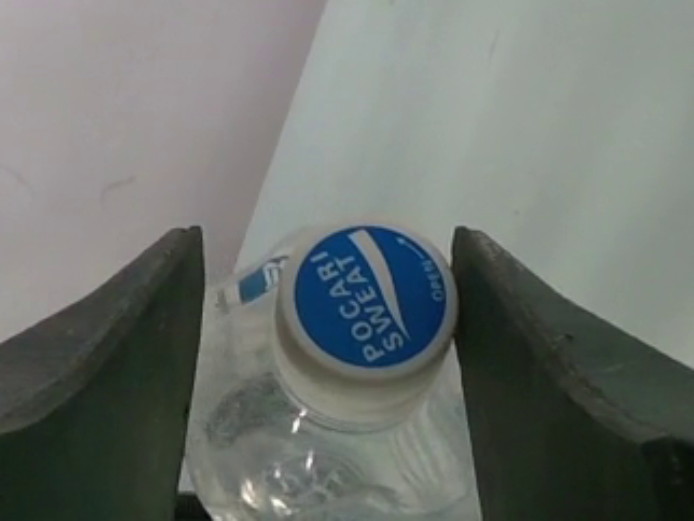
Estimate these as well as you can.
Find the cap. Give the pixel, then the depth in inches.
(367, 302), 5.4 inches

